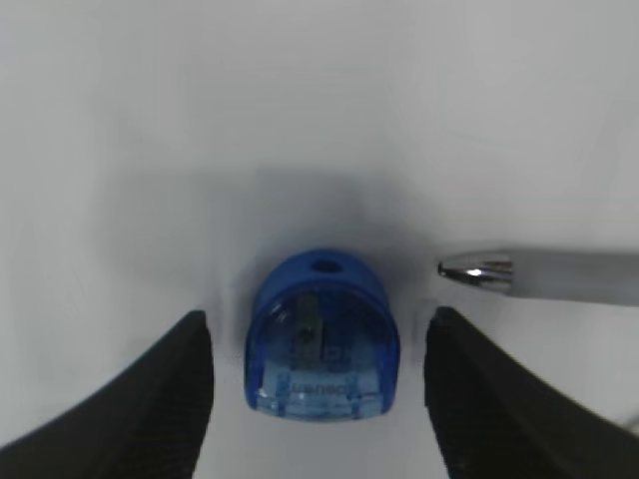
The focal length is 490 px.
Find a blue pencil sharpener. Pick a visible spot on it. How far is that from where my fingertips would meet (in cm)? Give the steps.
Where the fingertips would meet: at (317, 323), depth ≈ 12.1 cm
Blue pencil sharpener: at (322, 358), depth ≈ 11.4 cm
Forward = object depth − fingertip depth = 11.4 − 12.1 = -0.7 cm
Right of the fingertips ≈ 0.1 cm
Down from the fingertips ≈ 0.7 cm
Distance = √(forward² + right² + down²) = √((-0.7)² + 0.1² + 0.7²) = 1.0 cm
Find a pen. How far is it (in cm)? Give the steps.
Position in the image: (544, 274)
Edges: (537, 298), (540, 252)
Apparent size = √((540 − 537)² + (298 − 252)²) = 46 px
Real size ≈ 1.2 cm
Depth = focal length × real size / apparent size = 490 × 1.2 / 46 = 12.8 cm
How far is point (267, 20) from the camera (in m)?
0.111
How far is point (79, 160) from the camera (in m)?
0.119
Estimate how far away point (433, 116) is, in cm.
11.7
